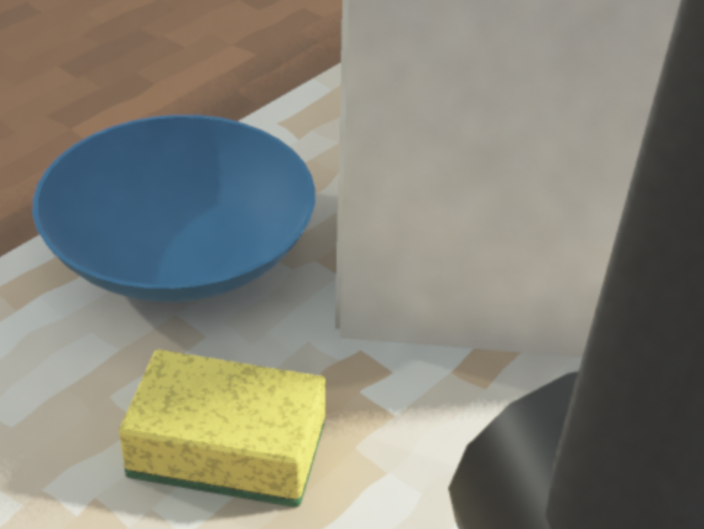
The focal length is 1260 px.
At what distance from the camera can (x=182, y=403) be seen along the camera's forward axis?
0.624m

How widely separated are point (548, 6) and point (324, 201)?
0.274m

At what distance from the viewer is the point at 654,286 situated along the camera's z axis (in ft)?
1.097

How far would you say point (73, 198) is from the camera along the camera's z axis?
0.766 m

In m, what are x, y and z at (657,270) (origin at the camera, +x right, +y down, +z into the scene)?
(0.081, 0.002, 0.331)

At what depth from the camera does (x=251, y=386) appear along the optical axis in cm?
63.4

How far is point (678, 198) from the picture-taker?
1.038 ft

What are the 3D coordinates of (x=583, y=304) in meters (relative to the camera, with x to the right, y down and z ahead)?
(0.125, 0.021, 0.680)

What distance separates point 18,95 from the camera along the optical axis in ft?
6.503

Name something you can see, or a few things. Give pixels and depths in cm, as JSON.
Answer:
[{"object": "sponge", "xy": [224, 428], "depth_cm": 61.2}, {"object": "bowl", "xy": [174, 207], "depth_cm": 79.1}]

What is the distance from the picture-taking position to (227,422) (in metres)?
0.615

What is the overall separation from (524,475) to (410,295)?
256 millimetres

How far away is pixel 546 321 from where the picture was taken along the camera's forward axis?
0.691m
